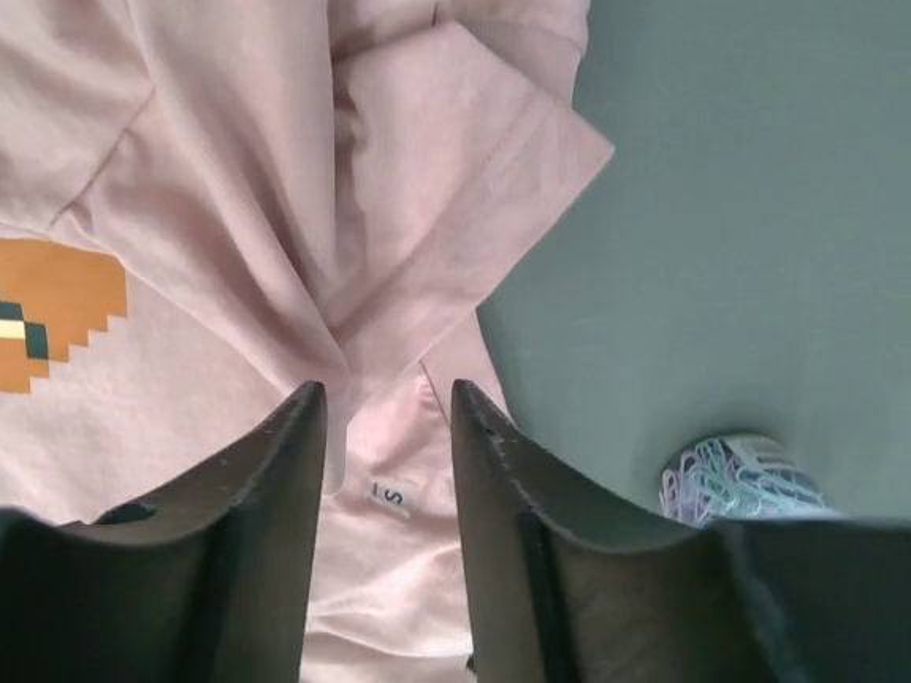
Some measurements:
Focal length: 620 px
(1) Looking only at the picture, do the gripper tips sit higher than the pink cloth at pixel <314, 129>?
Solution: No.
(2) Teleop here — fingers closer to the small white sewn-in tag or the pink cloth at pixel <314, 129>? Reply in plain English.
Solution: When the small white sewn-in tag and the pink cloth at pixel <314, 129> are compared by distance to the fingertips, the closer is the pink cloth.
